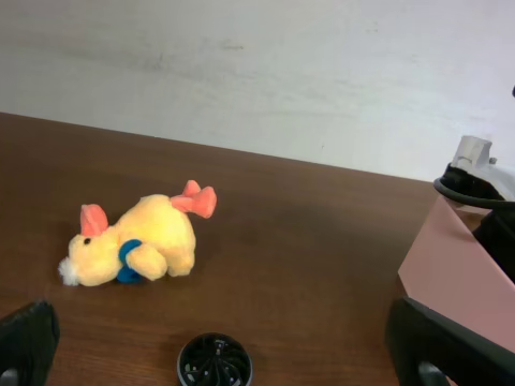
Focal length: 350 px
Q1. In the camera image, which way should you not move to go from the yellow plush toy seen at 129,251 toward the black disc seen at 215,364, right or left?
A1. left

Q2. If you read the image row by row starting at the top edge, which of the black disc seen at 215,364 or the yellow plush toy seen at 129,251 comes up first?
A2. the yellow plush toy

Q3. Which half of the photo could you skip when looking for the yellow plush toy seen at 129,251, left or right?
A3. right

